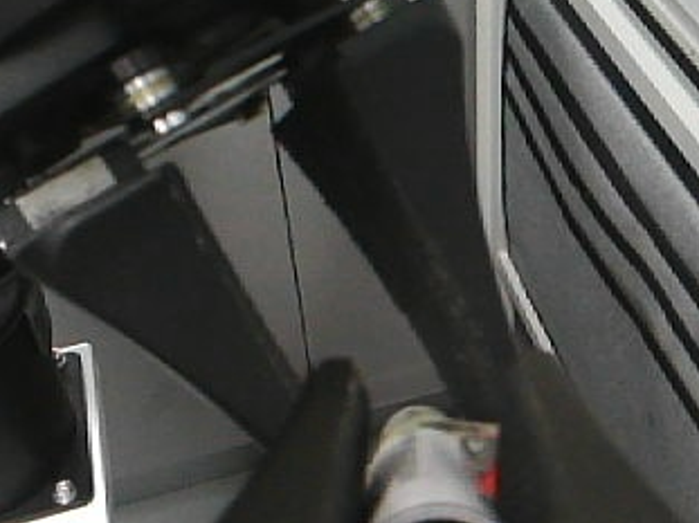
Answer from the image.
The spot at pixel [601, 156] — depth? A rough figure will do.
677 mm
What's the z-distance of the spot at pixel [1, 72] from the camera? A rough figure will do.
151 mm
Check whether the distance from the camera to the spot at pixel [479, 248] exceeds 100 mm. Return a boolean.
true
